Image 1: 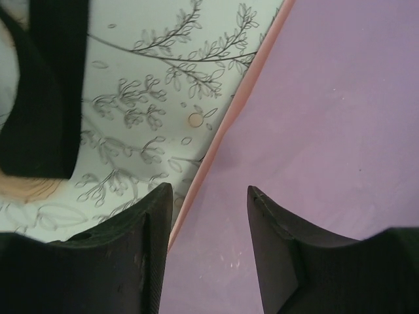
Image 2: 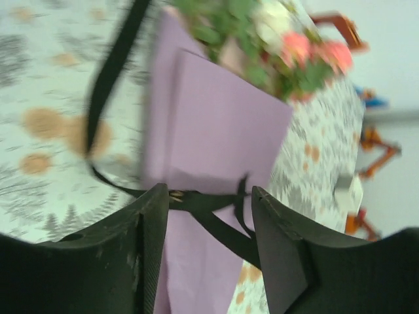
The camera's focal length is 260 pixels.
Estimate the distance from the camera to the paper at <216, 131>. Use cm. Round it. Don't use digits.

Thirty-four centimetres.

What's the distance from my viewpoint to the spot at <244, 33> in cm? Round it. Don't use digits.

Thirty-eight centimetres.

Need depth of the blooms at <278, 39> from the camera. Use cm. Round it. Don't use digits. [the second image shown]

Thirty-nine centimetres.

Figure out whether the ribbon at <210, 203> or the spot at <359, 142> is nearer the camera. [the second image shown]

The ribbon at <210, 203>.

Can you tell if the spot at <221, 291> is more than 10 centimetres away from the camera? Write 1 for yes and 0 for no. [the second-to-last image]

1

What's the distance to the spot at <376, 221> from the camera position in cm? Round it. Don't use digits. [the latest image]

Seventy-five centimetres.

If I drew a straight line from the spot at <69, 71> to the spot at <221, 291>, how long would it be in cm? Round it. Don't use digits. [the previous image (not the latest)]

Nineteen centimetres.

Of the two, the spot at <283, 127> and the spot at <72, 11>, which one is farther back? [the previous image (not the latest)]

The spot at <283, 127>.

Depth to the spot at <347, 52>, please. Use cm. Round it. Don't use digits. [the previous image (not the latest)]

Seventeen centimetres.

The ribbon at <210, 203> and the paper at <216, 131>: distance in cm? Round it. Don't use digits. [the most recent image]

Ten centimetres.

